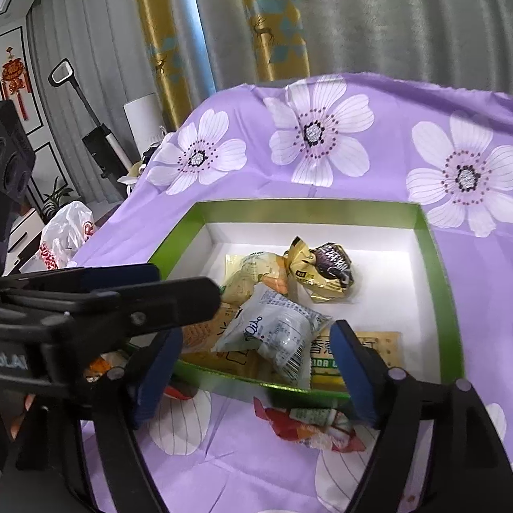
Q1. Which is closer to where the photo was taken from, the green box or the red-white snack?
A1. the red-white snack

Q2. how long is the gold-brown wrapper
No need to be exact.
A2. 7 cm

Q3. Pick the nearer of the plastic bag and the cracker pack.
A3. the cracker pack

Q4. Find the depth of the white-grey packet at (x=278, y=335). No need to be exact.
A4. 16 cm

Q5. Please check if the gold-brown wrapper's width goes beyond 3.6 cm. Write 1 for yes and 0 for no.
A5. 1

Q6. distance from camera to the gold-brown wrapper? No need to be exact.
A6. 21 cm

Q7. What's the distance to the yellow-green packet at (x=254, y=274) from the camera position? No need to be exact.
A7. 24 cm

